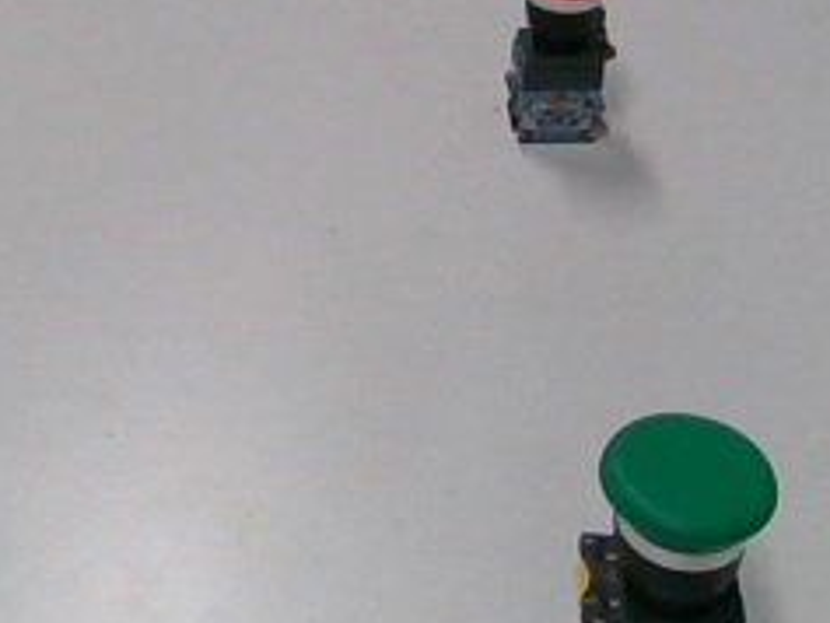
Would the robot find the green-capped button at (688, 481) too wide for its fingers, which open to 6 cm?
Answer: No.
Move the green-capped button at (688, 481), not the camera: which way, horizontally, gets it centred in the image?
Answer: left
